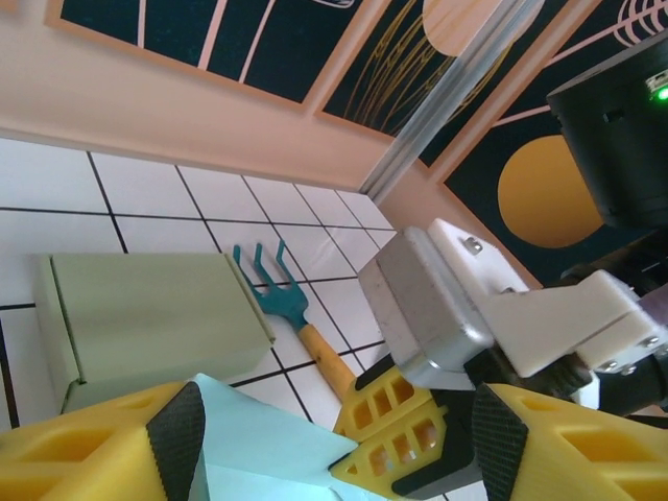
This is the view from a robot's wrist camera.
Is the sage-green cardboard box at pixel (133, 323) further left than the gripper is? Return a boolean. true
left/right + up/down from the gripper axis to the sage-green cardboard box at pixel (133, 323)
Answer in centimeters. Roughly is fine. 14 to the left, 10 down
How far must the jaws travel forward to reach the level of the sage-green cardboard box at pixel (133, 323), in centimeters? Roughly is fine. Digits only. 16
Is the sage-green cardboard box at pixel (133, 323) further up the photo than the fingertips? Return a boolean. true
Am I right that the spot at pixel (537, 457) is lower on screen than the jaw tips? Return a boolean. true
